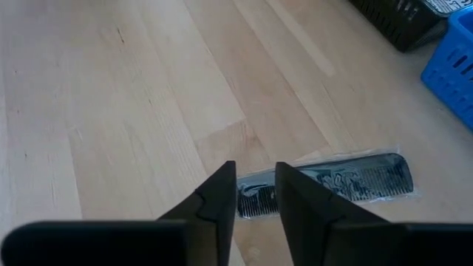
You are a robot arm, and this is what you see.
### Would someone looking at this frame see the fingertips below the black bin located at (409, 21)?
yes

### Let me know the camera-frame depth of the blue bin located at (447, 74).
about 0.178 m

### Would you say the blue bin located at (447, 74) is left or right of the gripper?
right

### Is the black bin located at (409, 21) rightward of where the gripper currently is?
yes

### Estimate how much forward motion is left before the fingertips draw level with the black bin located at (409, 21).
about 0.113 m

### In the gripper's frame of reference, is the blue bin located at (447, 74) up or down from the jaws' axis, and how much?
up by 0.033 m

